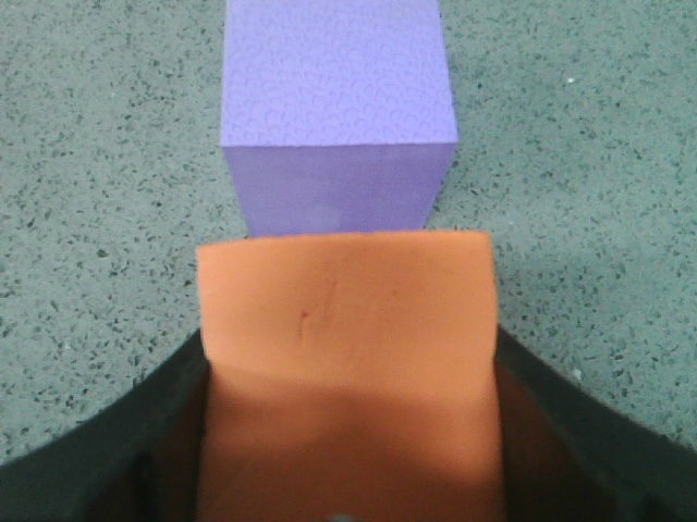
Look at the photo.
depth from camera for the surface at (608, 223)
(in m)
The depth is 0.194 meters.
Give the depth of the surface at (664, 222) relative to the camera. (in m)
0.195 meters or so.
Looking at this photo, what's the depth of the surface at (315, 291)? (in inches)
Approximately 3.9 inches.
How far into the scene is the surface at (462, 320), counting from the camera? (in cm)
Maybe 9.9 centimeters.
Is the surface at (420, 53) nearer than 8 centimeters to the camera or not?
no
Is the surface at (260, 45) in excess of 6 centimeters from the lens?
yes
